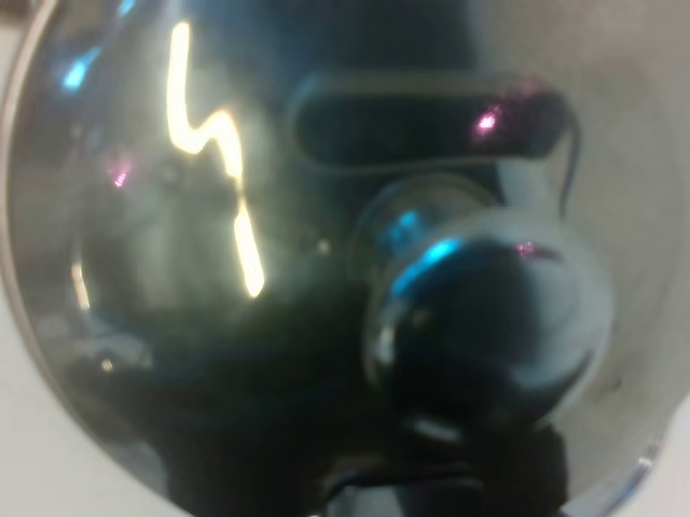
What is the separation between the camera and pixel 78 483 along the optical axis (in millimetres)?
216

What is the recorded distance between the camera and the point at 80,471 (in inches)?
8.45

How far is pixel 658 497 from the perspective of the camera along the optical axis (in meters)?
0.331

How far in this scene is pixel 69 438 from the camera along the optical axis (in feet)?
0.687
